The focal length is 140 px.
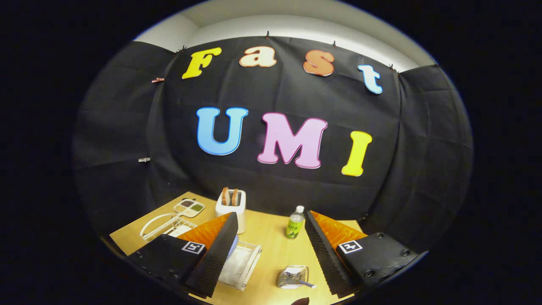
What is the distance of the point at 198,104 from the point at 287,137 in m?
0.600

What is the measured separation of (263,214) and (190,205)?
41.7cm

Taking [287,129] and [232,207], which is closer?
[232,207]

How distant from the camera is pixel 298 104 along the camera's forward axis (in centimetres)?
69.7

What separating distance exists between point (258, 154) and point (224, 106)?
378mm

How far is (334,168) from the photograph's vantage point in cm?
75.2

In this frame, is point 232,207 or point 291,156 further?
point 291,156

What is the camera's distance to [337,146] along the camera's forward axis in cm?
73.0

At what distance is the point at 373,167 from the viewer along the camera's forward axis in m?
0.745

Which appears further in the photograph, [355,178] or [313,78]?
[355,178]

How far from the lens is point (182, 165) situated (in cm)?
79.2

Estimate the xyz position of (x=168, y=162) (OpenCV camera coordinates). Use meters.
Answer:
(-0.765, 0.033, 0.785)

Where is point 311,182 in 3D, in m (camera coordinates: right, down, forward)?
(0.214, 0.163, 0.769)

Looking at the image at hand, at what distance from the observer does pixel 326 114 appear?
2.298 feet

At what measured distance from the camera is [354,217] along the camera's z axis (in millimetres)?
818

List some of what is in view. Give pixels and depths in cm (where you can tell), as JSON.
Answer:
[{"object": "bench", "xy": [267, 237], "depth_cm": 52.7}, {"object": "small bottle", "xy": [295, 223], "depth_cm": 49.4}, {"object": "small white tray", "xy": [188, 206], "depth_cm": 60.6}, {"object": "dish rack", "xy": [241, 264]}, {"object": "basket", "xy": [292, 277]}, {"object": "plate", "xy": [233, 248]}]

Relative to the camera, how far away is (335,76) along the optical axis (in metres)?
0.651

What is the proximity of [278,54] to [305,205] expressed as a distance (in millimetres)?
1109
